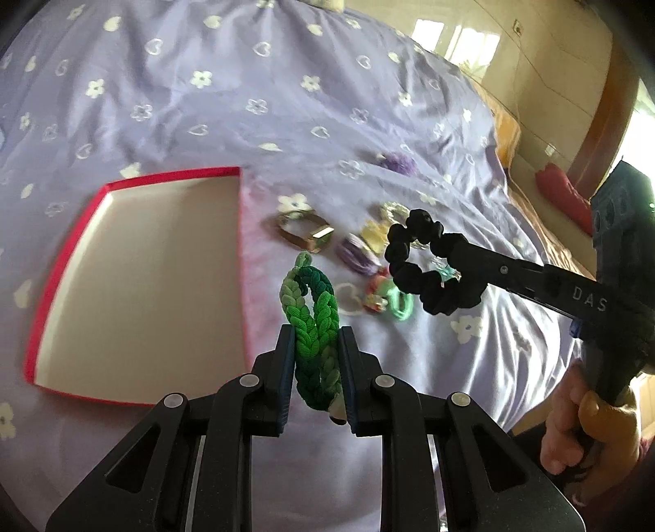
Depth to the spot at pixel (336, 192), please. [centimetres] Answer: 35.2 centimetres or so.
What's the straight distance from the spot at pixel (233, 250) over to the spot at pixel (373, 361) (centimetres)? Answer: Looks like 19.1 centimetres.
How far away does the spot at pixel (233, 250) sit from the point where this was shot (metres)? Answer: It's about 0.243 metres away.
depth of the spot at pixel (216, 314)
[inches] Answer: Estimated at 7.6 inches.
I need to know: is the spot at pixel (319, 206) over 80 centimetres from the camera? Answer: Nope.
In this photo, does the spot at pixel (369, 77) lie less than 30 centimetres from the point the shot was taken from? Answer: Nope.
